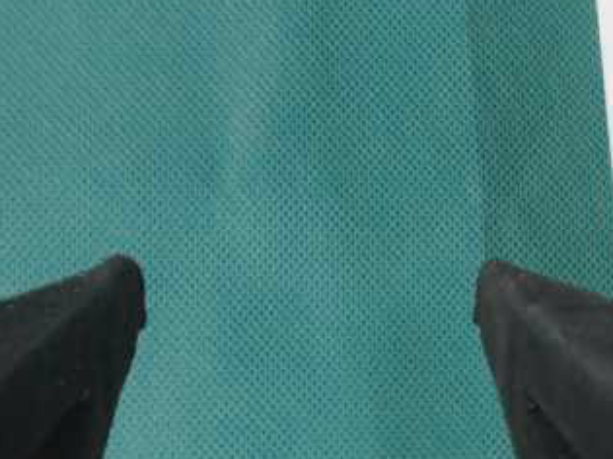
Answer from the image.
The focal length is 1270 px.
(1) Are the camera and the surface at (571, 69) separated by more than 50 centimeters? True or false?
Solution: false
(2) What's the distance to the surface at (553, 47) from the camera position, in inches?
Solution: ~9.7 inches
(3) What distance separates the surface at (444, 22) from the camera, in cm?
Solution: ~24.5 centimeters
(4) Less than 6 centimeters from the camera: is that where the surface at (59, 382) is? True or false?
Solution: false
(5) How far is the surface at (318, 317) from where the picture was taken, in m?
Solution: ~0.235 meters
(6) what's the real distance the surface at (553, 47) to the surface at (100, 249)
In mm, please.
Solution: ~96 millimeters
